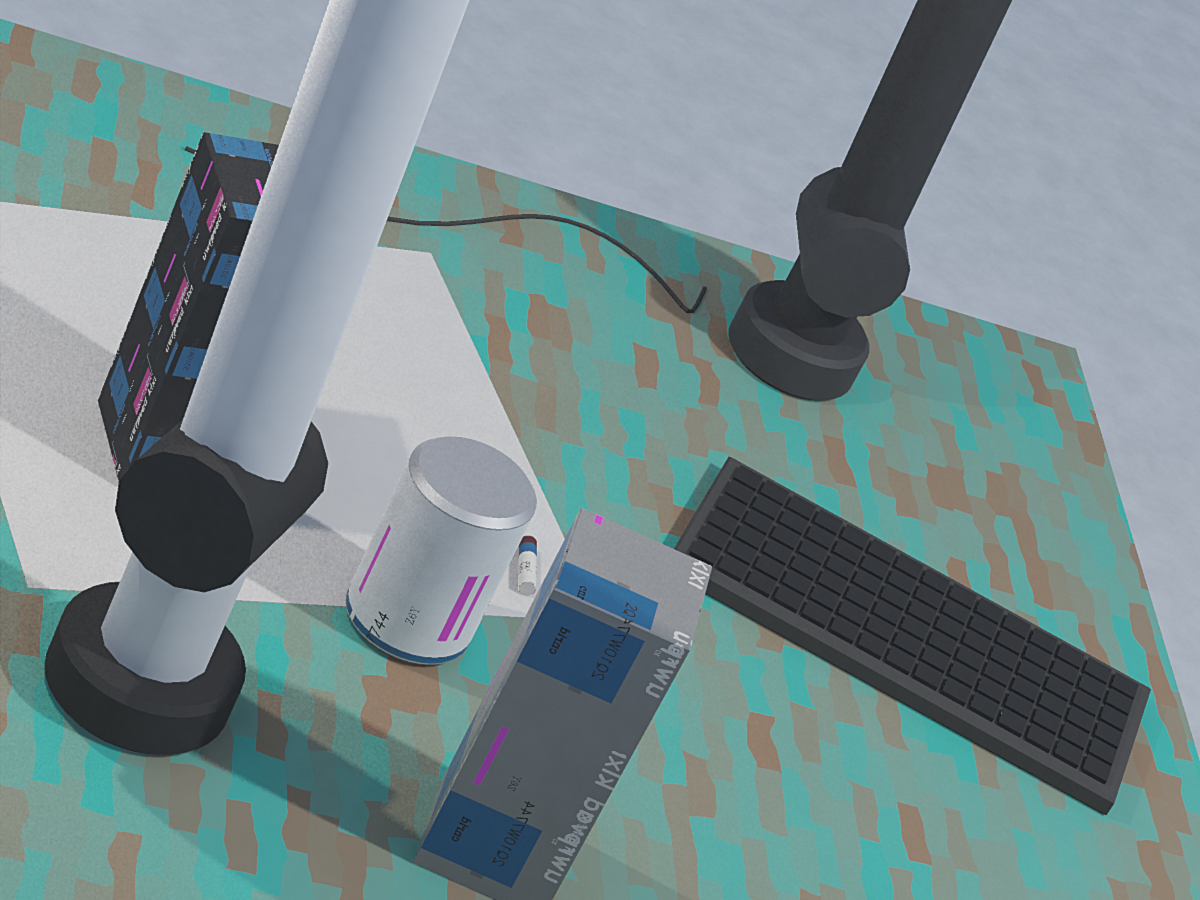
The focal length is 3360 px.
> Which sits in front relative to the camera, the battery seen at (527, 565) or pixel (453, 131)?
the battery seen at (527, 565)
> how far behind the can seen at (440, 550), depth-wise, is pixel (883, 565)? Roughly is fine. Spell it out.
twenty-eight centimetres
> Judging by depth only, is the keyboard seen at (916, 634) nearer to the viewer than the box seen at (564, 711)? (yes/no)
no
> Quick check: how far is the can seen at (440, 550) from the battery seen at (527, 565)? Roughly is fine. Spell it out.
fifteen centimetres
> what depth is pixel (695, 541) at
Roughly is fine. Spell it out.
two hundred two centimetres
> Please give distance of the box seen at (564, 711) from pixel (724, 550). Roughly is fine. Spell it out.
thirty-nine centimetres
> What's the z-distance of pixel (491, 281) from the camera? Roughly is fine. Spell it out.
two hundred eighteen centimetres
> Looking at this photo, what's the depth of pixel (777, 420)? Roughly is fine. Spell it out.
two hundred nineteen centimetres
